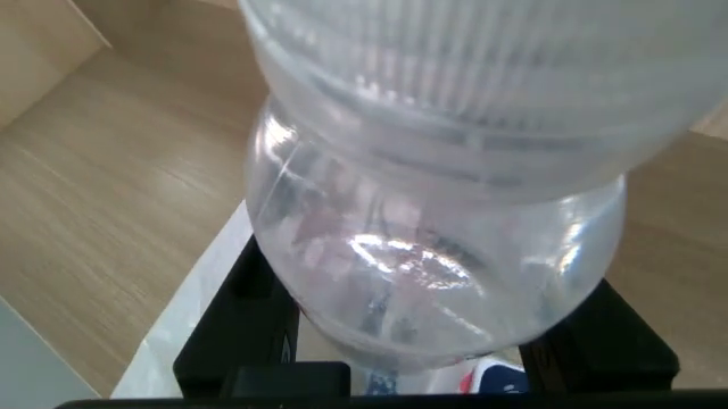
1. How far is the spot at pixel [192, 231] away from the spot at pixel [191, 42] (centimetres)?
35.5 centimetres.
2. When you look at this photo, can you tell me which of the two, the spot at pixel [191, 42] or the spot at pixel [49, 222], is positioned farther away from the camera that took it?
The spot at pixel [191, 42].
3. How far into the scene is the spot at pixel [209, 228], counting from the camera (centimetres)?
39.3 centimetres.
4. Hey, which is nearer the camera, the spot at pixel [499, 366] or the spot at pixel [192, 231]?
The spot at pixel [499, 366].
5. Say the depth of the spot at pixel [490, 380]. (Unit: centimetres)
23.1 centimetres.
6. distance from camera to the spot at pixel [160, 34] (centimetres)?
60.9 centimetres.
